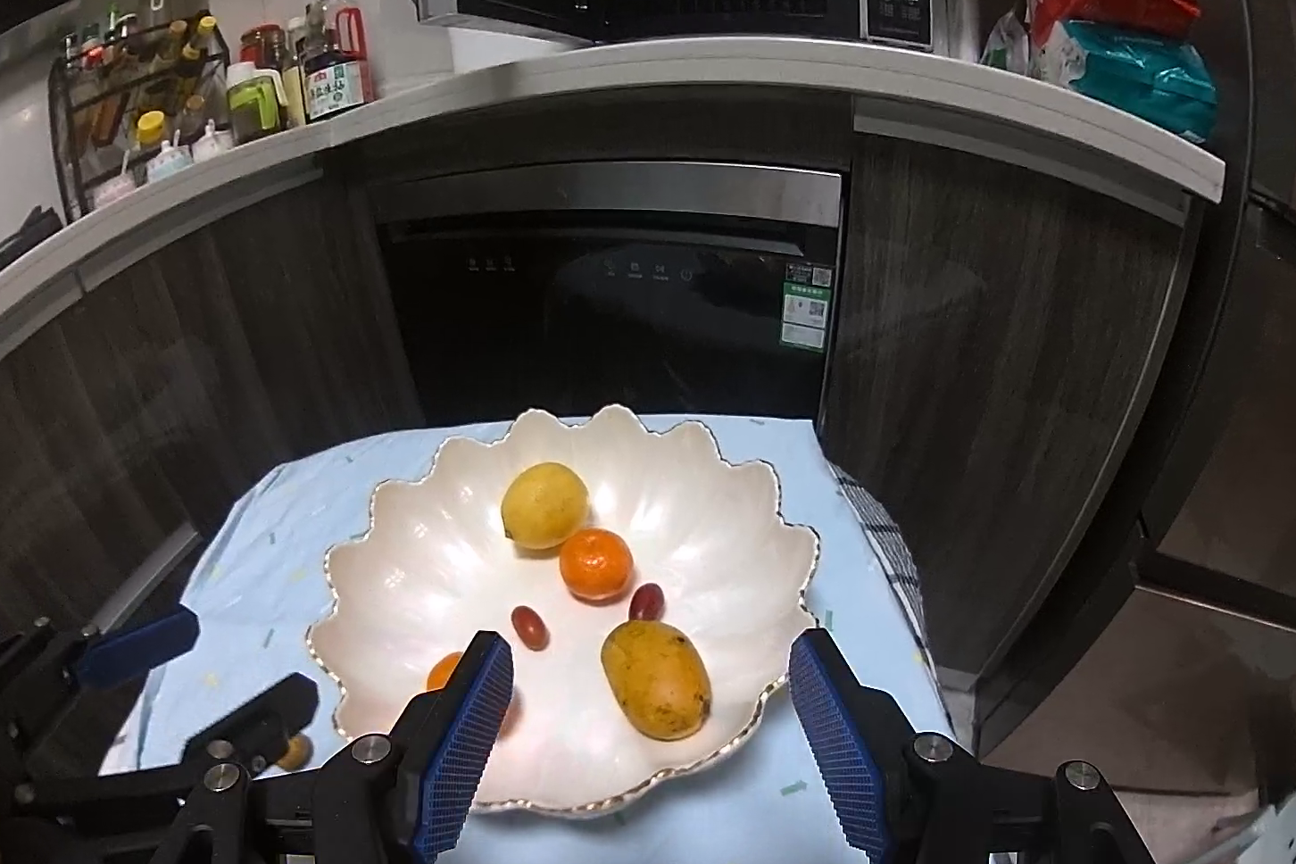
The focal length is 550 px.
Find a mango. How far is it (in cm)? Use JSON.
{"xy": [656, 680], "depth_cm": 25.3}
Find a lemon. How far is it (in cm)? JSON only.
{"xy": [544, 504], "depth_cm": 34.1}
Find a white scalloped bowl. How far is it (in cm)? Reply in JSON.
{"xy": [731, 504], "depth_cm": 34.1}
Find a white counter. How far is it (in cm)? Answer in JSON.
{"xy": [552, 81], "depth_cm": 38.3}
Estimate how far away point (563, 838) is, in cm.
23.1
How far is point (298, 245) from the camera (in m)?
0.543
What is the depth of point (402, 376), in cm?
76.1
